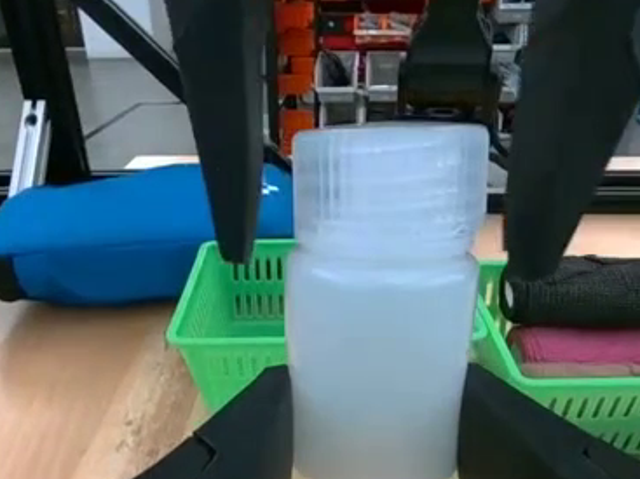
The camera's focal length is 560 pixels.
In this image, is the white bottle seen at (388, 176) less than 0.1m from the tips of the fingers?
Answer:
yes
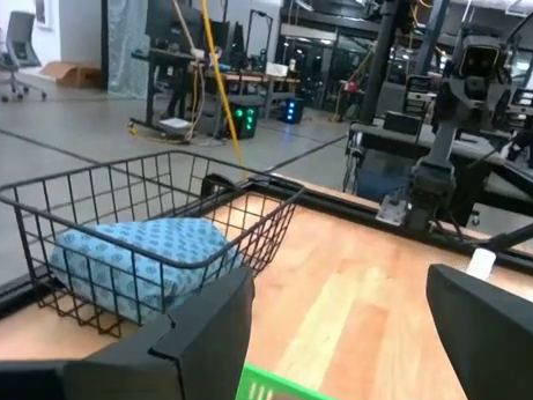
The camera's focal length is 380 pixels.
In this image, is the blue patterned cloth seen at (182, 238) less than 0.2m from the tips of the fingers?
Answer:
no
